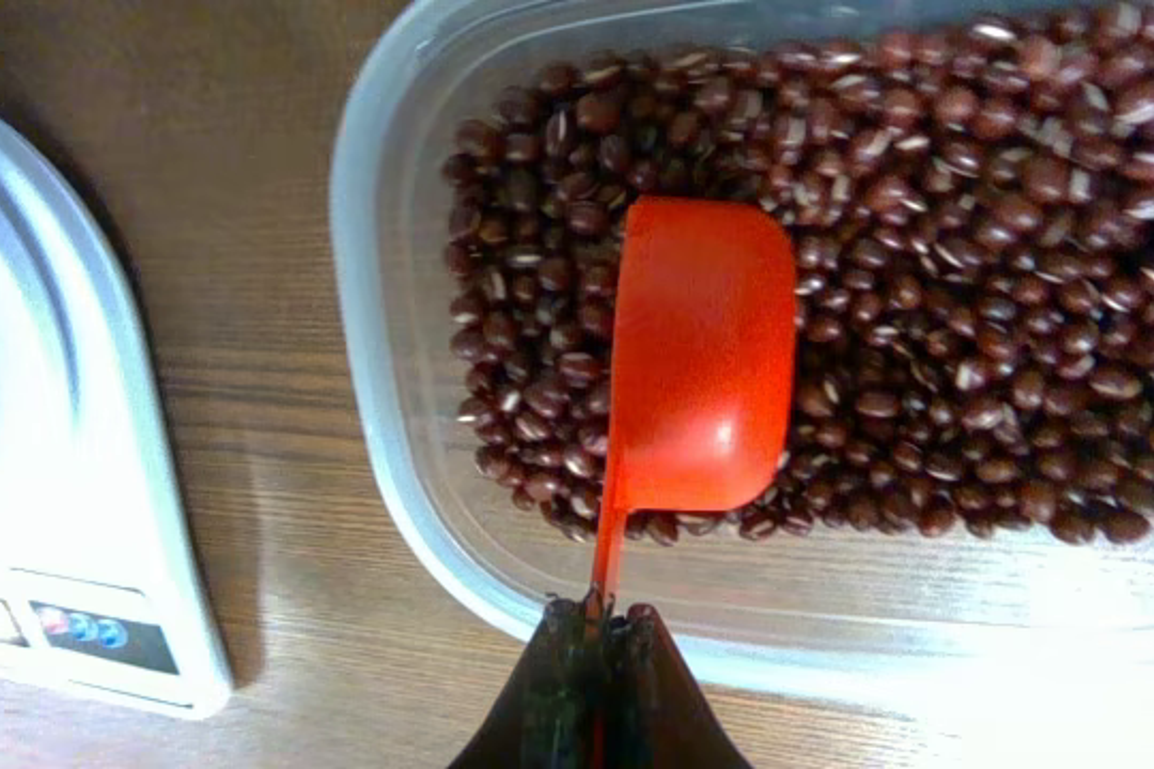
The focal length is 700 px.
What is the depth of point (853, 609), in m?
0.19
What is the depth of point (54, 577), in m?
0.25
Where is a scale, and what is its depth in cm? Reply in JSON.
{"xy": [71, 599], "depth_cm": 24.8}
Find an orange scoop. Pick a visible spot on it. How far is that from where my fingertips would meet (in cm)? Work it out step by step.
Where the fingertips would meet: at (612, 637), depth: about 9.5 cm
Orange scoop: at (702, 359), depth: about 11.4 cm
Forward = object depth - fingertip depth = 11.4 - 9.5 = 1.9 cm
Right of the fingertips: about 1.5 cm
Down from the fingertips: about -3.9 cm
Straight-line distance = sqrt(forward^2 + right^2 + down^2) = sqrt(1.9^2 + 1.5^2 + (-3.9)^2) = 4.6 cm
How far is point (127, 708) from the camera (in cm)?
29.0
